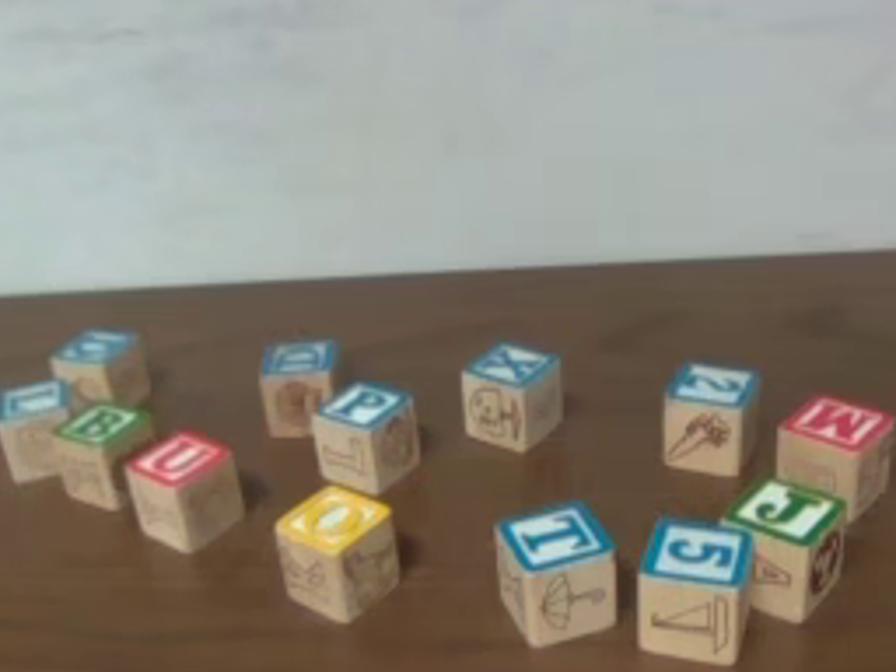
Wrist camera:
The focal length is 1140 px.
Prompt: For this image, determine the depth of the red-faced cube @ column 187, row 488. No need to be exact. Reply in plain English.
Response: The distance between the camera and the red-faced cube @ column 187, row 488 comes out to 412 millimetres.

Prompt: Would you mind estimating how wide the red-faced cube @ column 187, row 488 is? No need to be exact. Reply in plain English.
Response: The estimated width of the red-faced cube @ column 187, row 488 is 38 millimetres.

